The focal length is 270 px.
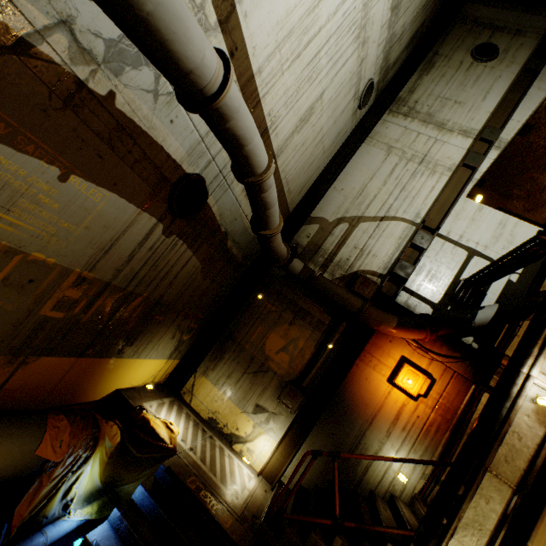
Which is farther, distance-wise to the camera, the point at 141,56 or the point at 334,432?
the point at 334,432

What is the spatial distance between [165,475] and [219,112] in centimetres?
575

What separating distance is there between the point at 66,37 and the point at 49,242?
211 centimetres

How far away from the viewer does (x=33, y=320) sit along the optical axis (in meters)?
3.64

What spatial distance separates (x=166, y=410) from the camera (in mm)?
6508

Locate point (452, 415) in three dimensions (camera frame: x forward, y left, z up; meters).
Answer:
(6.34, -4.17, -3.32)

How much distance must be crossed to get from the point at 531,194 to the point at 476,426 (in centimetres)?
373

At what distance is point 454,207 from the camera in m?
7.84

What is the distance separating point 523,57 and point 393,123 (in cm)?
463

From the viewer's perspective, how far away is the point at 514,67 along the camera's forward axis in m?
8.87

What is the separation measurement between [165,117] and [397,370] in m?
7.18

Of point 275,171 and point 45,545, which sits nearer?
point 45,545

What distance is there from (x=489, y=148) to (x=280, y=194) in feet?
20.8

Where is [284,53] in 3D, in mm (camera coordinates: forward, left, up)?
(4758, -201, 3829)

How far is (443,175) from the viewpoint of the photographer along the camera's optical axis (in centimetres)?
820

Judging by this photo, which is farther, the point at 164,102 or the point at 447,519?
the point at 447,519

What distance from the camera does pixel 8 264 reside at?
10.0 ft

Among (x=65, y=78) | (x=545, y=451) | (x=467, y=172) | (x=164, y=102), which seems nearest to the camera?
(x=65, y=78)

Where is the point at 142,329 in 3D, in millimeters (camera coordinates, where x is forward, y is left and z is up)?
(5652, 2694, -1175)

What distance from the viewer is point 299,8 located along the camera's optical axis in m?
4.50

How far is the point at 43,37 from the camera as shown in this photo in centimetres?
236

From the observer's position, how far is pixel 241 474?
615 cm

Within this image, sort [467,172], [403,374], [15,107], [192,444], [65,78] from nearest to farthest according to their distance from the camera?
[15,107]
[65,78]
[192,444]
[403,374]
[467,172]
